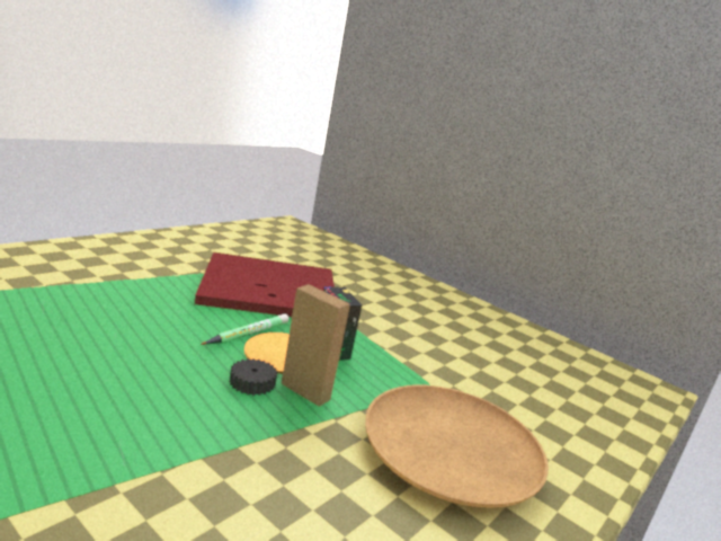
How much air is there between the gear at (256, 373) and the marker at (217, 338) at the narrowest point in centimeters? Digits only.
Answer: 5.8
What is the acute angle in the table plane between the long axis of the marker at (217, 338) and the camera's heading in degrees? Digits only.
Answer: 35
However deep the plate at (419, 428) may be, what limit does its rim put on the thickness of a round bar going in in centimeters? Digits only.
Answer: 17.2
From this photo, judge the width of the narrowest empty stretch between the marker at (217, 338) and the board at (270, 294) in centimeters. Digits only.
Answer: 1.5
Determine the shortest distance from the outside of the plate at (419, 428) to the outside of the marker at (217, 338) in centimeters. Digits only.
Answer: 19.3
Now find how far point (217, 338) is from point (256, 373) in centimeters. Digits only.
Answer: 9.2
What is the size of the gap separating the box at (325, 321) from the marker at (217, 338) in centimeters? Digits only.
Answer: 9.8
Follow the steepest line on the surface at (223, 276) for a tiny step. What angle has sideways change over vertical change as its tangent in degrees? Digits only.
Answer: 90
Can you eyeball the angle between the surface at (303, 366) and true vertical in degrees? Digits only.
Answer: 0
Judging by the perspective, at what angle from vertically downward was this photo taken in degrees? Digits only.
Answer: 70
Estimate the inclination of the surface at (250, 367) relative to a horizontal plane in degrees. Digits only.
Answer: 2
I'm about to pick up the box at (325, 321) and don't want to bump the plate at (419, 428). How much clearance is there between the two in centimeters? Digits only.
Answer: 4.5
